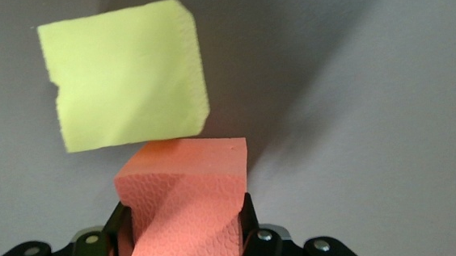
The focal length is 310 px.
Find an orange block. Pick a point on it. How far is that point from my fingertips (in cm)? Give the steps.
Where the fingertips would meet: at (186, 208), depth ≈ 16.4 cm
Orange block: at (183, 186), depth ≈ 13.6 cm
Ahead = object depth - fingertip depth = 13.6 - 16.4 = -2.8 cm
Right of the fingertips ≈ 0.0 cm
Down from the fingertips ≈ -2.0 cm
Total distance = sqrt(ahead^2 + right^2 + down^2) = sqrt((-2.8)^2 + 0.0^2 + (-2.0)^2) = 3.4 cm
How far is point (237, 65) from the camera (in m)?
0.187
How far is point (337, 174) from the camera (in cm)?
19.0
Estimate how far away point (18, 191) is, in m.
0.209
